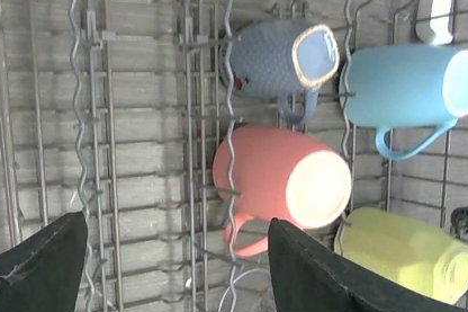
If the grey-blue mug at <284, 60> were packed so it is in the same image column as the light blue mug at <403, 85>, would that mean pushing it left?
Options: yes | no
no
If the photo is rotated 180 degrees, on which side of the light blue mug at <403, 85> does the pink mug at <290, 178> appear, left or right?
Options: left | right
right
